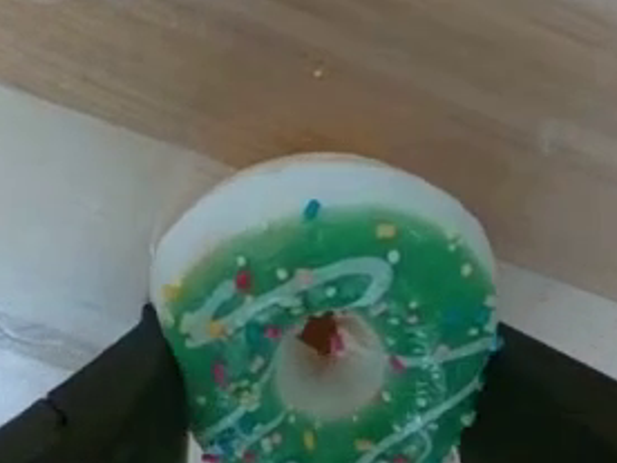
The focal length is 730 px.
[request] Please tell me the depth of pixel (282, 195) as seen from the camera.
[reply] Somewhere near 8.2 centimeters.
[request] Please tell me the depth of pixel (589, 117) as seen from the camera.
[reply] Somewhere near 9.5 centimeters.
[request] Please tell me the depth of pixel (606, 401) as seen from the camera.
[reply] Somewhere near 7.7 centimeters.
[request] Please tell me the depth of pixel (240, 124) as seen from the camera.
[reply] Somewhere near 9.3 centimeters.
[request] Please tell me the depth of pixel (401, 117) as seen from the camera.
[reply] Somewhere near 9.4 centimeters.
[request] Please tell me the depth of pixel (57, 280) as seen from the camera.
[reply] Somewhere near 10.5 centimeters.
